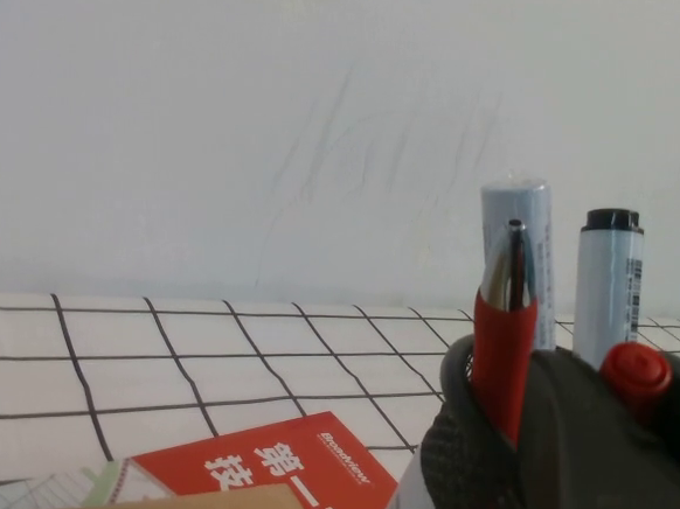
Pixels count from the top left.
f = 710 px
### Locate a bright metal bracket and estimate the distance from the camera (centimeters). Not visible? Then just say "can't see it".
can't see it

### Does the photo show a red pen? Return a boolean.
true

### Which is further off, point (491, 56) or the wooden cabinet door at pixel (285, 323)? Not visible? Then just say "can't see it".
can't see it

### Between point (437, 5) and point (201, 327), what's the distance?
roughly 22.0 centimeters

